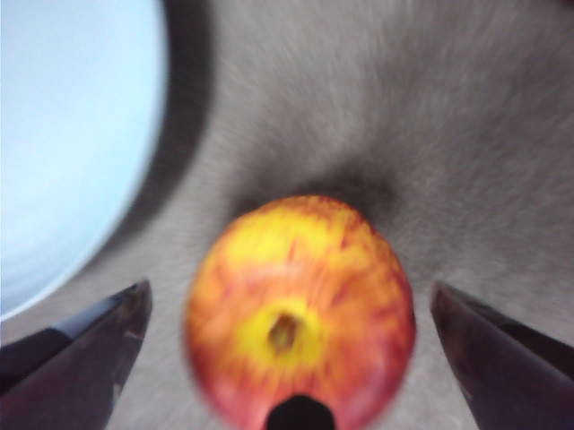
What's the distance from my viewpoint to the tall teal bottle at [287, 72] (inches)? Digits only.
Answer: can't see any tall teal bottle
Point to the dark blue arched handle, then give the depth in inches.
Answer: not visible
